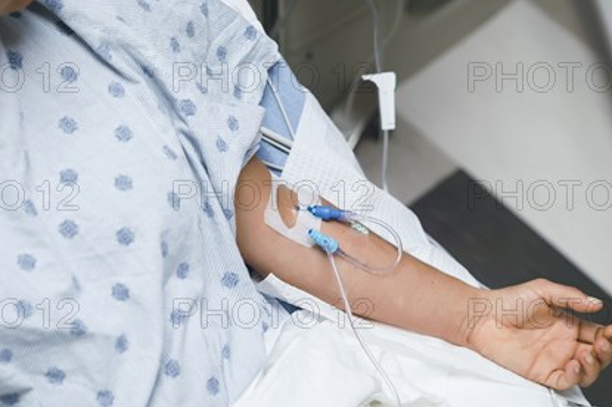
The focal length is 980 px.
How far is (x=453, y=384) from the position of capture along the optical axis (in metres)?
1.17

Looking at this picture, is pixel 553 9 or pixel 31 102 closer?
pixel 31 102

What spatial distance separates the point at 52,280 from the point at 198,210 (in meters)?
0.19

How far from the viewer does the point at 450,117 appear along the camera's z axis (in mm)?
2107

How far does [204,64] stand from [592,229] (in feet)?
3.27

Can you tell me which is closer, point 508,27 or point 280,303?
point 280,303

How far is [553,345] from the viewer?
1.19 meters

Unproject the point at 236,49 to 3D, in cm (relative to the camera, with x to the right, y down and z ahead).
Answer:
(-9, -20, 130)

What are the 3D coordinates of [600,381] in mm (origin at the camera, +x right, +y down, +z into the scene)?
(521, 314, 1725)

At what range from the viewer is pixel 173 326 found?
1.10m

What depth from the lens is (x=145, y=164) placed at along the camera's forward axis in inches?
42.8

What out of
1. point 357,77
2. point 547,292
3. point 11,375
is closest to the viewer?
point 11,375

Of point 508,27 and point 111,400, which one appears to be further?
point 508,27

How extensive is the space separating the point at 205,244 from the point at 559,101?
124 centimetres

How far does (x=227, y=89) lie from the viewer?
1262 millimetres

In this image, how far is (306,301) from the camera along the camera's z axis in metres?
1.21

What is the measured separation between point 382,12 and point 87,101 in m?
0.99

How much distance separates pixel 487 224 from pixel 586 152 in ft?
1.01

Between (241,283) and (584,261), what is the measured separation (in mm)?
936

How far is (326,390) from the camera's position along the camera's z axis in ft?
3.54

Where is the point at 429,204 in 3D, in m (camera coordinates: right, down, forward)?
(0.25, 0.00, 1.96)

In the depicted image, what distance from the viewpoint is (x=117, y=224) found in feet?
3.48

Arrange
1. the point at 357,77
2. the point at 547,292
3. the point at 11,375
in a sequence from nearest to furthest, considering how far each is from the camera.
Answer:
the point at 11,375 → the point at 547,292 → the point at 357,77
